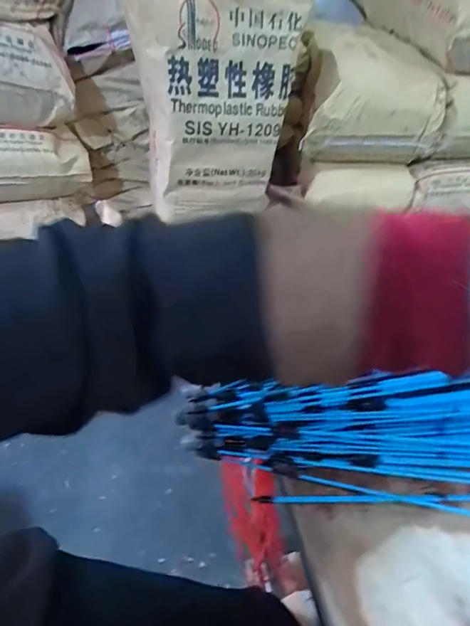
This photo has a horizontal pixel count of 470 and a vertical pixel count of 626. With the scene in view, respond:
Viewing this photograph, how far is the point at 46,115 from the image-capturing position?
1316mm

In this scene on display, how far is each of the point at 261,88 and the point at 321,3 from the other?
2.830 feet

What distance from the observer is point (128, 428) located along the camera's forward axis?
4.330ft

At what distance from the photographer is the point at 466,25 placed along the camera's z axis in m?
1.15

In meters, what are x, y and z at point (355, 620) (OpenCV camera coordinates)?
(0.079, 0.202, 0.271)

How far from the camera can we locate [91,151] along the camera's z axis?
1.51 meters

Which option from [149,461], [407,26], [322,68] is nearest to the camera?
[149,461]

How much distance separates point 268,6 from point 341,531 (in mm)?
1235

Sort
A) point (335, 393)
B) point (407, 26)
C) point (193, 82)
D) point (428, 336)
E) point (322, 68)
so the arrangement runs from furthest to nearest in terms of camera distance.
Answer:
point (407, 26) → point (322, 68) → point (193, 82) → point (335, 393) → point (428, 336)

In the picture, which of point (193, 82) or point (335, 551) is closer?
point (335, 551)

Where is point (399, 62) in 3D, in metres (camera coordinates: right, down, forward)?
(0.525, -0.803, 1.321)

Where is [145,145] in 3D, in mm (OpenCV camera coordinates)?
(-352, -660, 1627)

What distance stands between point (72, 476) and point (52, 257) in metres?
1.23

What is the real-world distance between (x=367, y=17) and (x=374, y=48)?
1.544ft

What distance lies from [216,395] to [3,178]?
1525 millimetres

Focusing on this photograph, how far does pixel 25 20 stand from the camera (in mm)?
1263

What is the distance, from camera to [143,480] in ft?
3.85

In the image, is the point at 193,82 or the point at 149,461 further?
the point at 149,461

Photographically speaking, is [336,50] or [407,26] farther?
[407,26]

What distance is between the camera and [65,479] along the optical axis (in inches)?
47.53

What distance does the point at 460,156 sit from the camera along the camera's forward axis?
1421 millimetres

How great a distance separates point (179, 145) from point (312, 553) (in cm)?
117.6

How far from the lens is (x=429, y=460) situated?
318 millimetres
